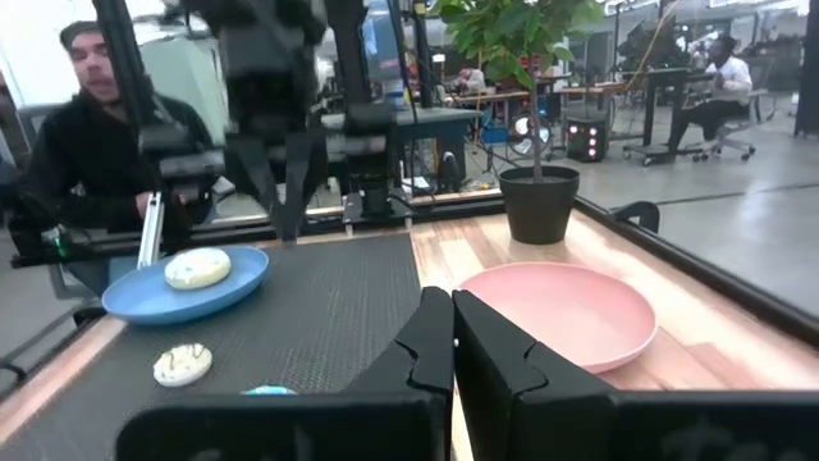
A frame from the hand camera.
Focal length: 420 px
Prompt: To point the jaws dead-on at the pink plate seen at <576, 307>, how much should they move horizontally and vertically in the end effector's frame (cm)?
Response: right by 16.4 cm, down by 17.0 cm

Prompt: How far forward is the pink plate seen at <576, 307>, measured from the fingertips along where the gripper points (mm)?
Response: 287 mm

